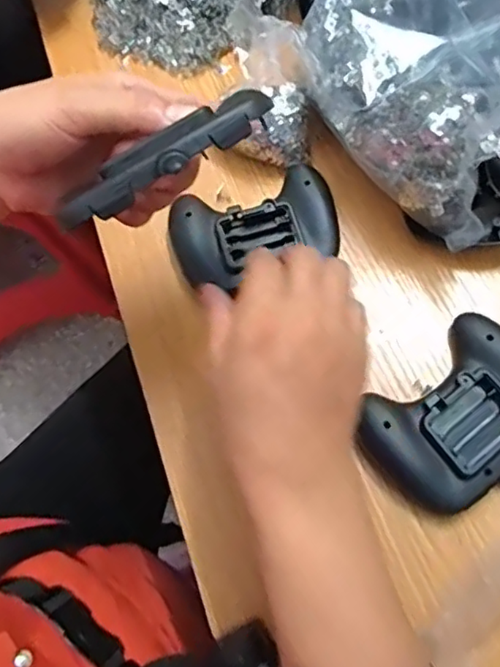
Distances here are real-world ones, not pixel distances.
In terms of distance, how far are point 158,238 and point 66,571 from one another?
0.231 m

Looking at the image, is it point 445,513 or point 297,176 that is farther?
point 297,176

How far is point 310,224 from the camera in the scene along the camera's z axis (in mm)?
425

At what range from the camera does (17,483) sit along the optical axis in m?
0.619

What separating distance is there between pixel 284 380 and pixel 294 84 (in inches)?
10.44

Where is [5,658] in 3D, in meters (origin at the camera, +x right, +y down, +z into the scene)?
(-0.095, 0.125, 0.266)

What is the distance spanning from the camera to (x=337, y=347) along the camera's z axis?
293mm

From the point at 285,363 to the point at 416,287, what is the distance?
182 millimetres

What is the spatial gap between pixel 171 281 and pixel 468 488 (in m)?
0.247

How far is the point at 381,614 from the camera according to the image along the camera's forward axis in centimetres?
27.4

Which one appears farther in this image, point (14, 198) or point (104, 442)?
point (104, 442)

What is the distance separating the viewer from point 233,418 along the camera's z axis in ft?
0.946

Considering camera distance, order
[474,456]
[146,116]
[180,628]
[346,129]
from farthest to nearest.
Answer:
[180,628] → [346,129] → [474,456] → [146,116]

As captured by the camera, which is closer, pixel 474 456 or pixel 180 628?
pixel 474 456

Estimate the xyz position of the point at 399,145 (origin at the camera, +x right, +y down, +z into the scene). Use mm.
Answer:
(97, -123, 363)

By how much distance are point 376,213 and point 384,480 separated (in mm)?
195

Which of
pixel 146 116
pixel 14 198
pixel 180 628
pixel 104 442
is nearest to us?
pixel 146 116

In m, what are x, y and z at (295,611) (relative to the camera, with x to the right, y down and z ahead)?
(0.021, 0.118, 0.278)

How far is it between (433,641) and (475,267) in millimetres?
241

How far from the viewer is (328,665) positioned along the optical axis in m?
0.268

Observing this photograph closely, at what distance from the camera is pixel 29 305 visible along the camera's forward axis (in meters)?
1.070

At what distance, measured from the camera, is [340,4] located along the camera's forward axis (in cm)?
38.9

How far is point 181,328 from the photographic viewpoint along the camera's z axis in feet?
1.452
